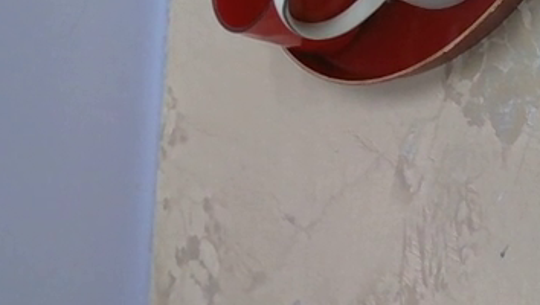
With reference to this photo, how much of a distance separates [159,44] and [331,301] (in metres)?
0.395

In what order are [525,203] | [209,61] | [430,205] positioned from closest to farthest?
[525,203] < [430,205] < [209,61]

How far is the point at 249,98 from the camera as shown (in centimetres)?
60.2

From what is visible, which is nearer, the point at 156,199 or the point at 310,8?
the point at 310,8

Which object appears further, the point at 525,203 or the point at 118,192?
the point at 118,192

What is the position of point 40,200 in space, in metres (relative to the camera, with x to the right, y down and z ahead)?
(-0.230, 0.051, 0.692)

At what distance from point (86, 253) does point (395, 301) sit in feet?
1.304

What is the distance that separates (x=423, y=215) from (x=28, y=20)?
1.536 ft

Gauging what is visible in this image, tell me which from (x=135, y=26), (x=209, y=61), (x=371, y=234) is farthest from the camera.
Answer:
(x=135, y=26)

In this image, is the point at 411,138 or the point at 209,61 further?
the point at 209,61

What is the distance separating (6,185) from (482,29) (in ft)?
1.607

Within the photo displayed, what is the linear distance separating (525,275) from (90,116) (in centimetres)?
51.1

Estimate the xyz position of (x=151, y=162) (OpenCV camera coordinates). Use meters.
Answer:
(-0.127, 0.013, 0.744)

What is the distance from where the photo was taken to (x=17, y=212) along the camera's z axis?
680mm

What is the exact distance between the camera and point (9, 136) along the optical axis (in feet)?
2.232

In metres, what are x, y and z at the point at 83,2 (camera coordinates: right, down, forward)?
(-0.192, -0.154, 0.733)

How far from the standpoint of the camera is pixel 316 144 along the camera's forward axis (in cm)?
51.9

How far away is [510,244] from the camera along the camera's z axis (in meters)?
0.369

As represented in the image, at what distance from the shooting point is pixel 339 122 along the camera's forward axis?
0.502 m

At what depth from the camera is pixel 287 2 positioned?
0.420 meters

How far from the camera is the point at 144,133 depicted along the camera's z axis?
758mm

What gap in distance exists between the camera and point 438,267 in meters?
0.408

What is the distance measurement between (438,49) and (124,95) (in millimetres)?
422
